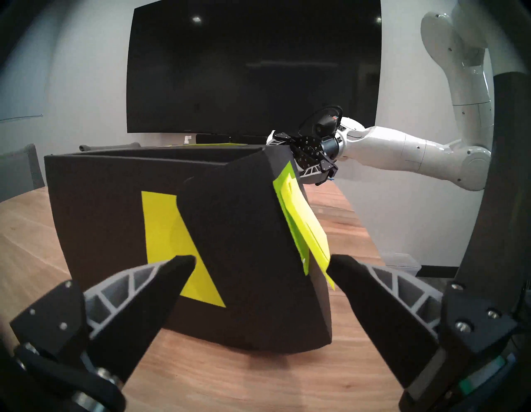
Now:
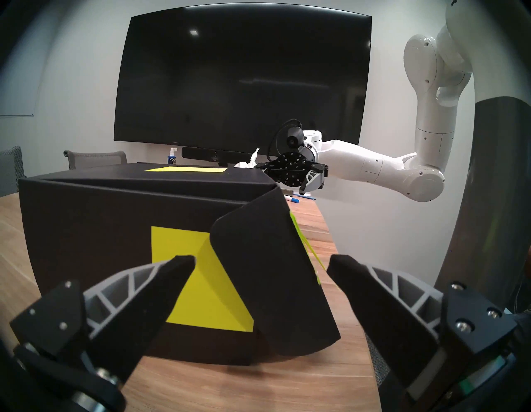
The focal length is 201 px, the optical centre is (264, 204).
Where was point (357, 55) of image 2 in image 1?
[367, 31]
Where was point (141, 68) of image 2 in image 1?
[148, 59]
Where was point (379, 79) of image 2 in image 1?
[392, 54]
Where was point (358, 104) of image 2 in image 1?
[371, 82]
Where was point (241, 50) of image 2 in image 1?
[248, 33]
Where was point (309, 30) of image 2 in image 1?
[317, 8]
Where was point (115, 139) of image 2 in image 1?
[129, 131]
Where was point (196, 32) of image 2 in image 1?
[199, 19]
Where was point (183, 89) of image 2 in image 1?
[192, 76]
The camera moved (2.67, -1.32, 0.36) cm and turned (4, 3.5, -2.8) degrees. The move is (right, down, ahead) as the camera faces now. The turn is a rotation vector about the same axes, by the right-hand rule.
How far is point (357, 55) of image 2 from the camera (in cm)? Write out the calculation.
In image 1: (367, 31)
Lens distortion: too large to triangulate
Depth by eye ~ 104.3 cm
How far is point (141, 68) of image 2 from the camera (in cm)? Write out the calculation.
In image 1: (148, 59)
Lens distortion: too large to triangulate
Depth by eye ~ 118.5 cm
